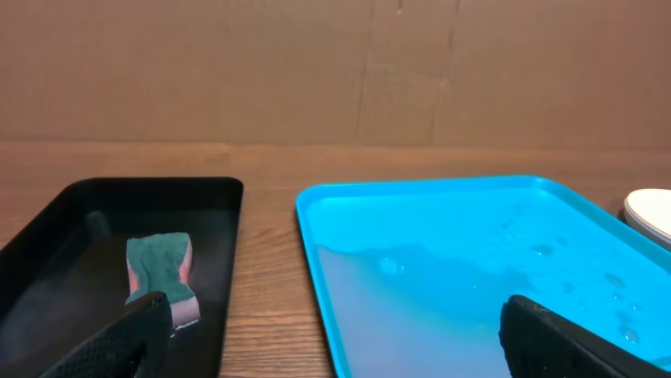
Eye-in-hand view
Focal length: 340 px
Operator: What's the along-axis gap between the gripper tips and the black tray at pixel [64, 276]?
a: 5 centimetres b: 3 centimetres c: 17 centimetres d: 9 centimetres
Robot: c
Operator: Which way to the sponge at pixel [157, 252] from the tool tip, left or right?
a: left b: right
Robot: a
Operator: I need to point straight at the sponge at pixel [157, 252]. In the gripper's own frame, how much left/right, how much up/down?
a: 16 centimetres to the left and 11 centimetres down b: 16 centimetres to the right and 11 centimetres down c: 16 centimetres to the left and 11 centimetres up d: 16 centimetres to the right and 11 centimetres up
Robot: a
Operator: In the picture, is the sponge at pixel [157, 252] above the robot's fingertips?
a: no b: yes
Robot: b
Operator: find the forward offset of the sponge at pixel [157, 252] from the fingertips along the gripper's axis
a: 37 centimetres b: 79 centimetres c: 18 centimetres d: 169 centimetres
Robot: c
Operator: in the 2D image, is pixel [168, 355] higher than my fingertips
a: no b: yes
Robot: a
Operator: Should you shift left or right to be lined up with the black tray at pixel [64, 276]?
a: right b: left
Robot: b
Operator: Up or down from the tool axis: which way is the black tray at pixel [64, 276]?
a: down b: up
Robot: a
